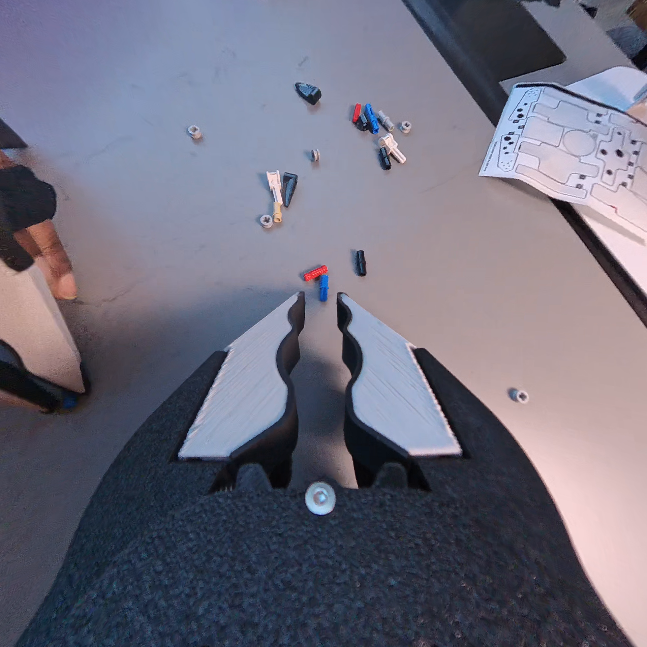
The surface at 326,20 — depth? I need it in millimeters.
227 mm
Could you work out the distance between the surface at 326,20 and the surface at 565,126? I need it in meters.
0.211 m
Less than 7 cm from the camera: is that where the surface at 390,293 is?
No
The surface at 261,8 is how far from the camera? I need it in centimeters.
22.3 cm
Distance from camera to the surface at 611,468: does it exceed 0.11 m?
Yes
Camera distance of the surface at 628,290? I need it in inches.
7.5 in
